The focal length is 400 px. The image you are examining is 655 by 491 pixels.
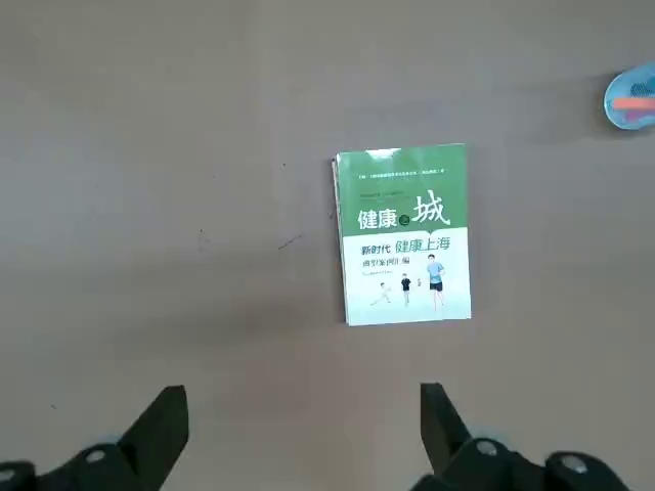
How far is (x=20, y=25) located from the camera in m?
0.547

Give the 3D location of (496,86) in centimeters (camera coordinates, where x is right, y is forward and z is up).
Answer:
(24.0, 56.2, 23.0)

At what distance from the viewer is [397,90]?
561 mm

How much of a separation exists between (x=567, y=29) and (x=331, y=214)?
423 millimetres

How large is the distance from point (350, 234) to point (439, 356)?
0.241 m

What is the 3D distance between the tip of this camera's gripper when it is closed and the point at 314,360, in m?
0.467

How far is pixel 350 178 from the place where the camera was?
1.747 ft

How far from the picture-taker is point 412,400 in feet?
2.019

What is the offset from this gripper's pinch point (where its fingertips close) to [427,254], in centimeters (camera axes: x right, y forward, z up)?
(14.4, 39.1, 4.5)

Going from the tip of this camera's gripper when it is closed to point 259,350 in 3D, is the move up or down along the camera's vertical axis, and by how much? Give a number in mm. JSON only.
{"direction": "down", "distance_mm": 103}

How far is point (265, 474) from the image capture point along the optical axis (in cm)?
62.9

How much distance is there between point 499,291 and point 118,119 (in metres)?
0.613

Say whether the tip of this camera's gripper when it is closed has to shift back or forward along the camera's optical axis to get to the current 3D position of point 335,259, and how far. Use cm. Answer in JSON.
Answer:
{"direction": "forward", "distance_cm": 43.2}

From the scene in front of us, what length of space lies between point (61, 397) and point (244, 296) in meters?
0.330

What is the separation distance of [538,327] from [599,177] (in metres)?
0.240

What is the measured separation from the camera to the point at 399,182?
0.533 meters

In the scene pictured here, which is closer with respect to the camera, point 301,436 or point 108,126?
point 108,126

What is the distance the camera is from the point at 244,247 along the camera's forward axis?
585 mm

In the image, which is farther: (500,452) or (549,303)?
(549,303)

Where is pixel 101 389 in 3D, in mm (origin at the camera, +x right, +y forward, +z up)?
(-352, 610, -220)

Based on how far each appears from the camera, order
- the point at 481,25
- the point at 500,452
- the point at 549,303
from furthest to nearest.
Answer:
the point at 549,303 → the point at 481,25 → the point at 500,452

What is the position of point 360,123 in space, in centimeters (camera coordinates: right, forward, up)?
(4.6, 56.5, 17.7)

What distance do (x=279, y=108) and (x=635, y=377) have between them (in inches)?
26.80

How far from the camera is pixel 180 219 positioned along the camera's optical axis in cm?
58.0

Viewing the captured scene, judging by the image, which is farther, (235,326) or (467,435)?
(235,326)

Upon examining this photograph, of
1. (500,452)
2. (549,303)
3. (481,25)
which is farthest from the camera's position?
(549,303)

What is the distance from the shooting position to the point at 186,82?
55.8cm
